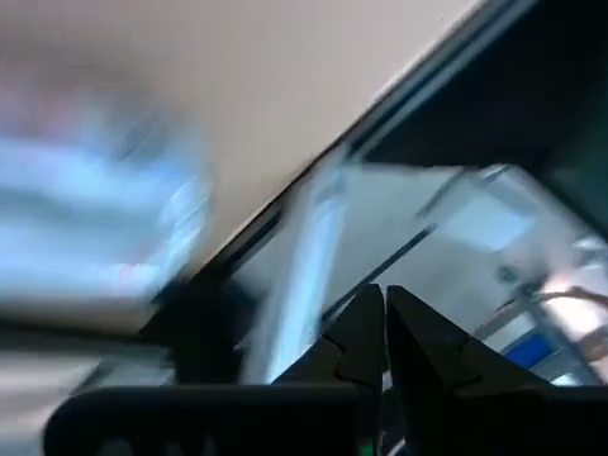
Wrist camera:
What's the range from the camera to the spot at pixel (357, 103)? No need to be exact.
28 cm.
What's the range from the camera to the spot at pixel (60, 174)? No need to be exact.
22 cm.
What's the range from the camera to the spot at pixel (283, 25)? No need to be exact.
22 cm.
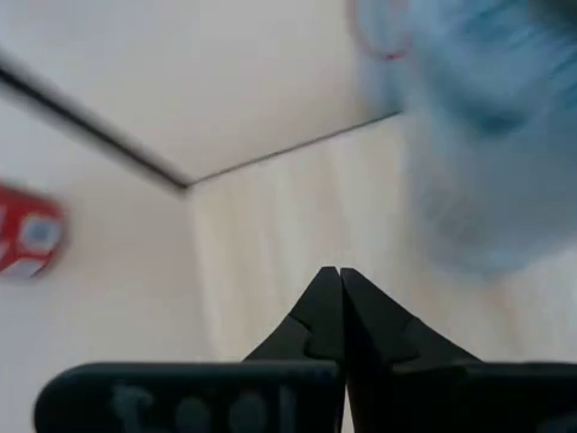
What's the range from the camera to the spot at pixel (91, 321)? No need to be exact.
27 cm.
What's the range from the camera to the spot at pixel (423, 215)? No need to be exact.
18 cm.
What's the range from the camera to the spot at pixel (243, 206)? No need to be exact.
21 cm.
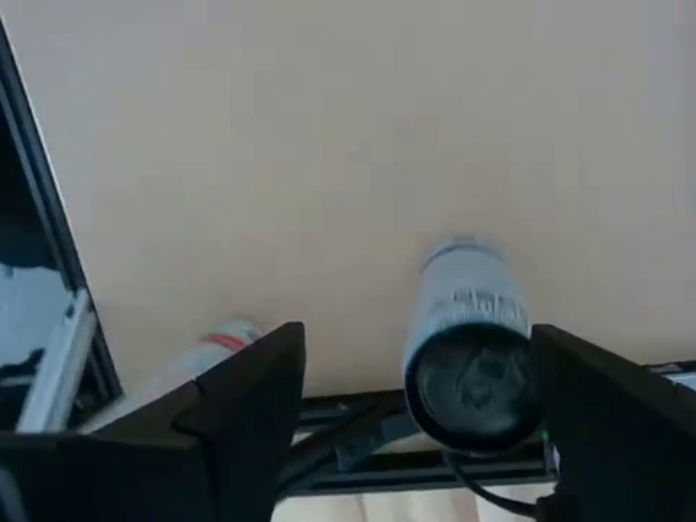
What's the range from the camera to the spot at pixel (6, 360)? No need to be exact.
39 cm.
What's the range from the camera to the spot at pixel (603, 145)? No need to be exact.
28 cm.
What's the range from the camera to the spot at pixel (79, 332)? No need to be exact.
36 cm.
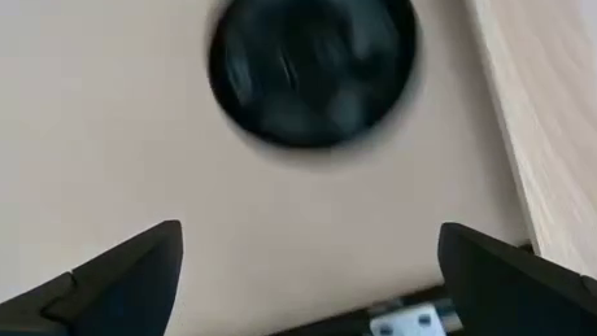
What's the range from the camera to the spot at pixel (268, 227)? No need to be exact.
26 cm.
What's the range from the camera to the spot at pixel (502, 328)? No need to be exact.
8 cm.
What's the range from the camera to the spot at pixel (482, 256)? No need to be exact.
9 cm.
